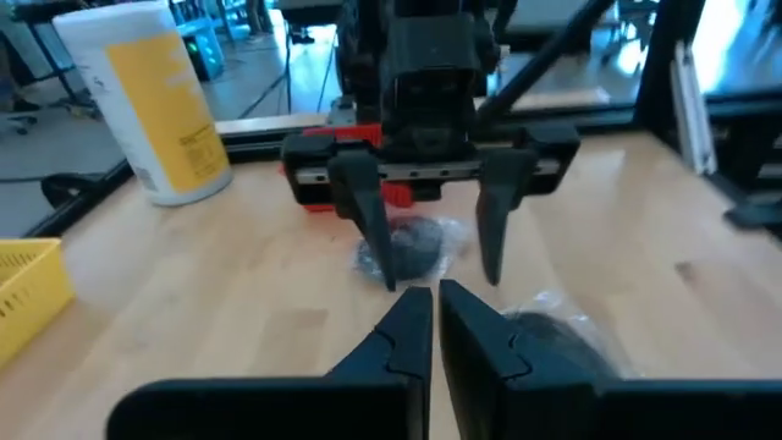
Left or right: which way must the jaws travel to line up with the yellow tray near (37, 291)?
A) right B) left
B)
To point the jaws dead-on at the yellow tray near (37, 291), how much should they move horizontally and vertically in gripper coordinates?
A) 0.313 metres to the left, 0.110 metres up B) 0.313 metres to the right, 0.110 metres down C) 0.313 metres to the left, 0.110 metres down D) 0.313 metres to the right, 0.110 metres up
C)
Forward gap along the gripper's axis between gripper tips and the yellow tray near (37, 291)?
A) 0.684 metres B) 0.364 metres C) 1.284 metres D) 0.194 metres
D)
